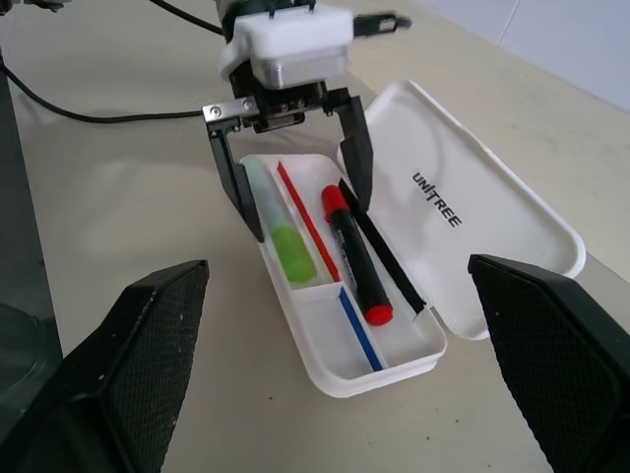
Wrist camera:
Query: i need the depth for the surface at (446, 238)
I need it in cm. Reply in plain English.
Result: The camera is separated from the surface at (446, 238) by 24.0 centimetres.
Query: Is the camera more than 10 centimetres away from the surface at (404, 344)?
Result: yes
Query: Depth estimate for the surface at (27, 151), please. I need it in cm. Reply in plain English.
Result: From the viewpoint of this photo, the surface at (27, 151) is 28.6 centimetres away.
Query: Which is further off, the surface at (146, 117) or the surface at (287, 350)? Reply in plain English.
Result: Between the surface at (287, 350) and the surface at (146, 117), the one that lies farther from the camera is the surface at (146, 117).
